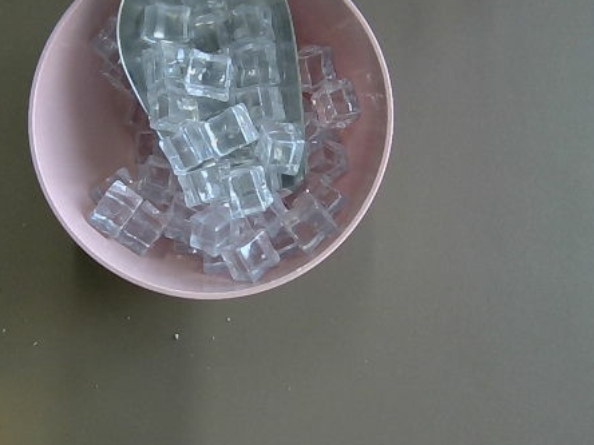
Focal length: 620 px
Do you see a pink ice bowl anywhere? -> yes
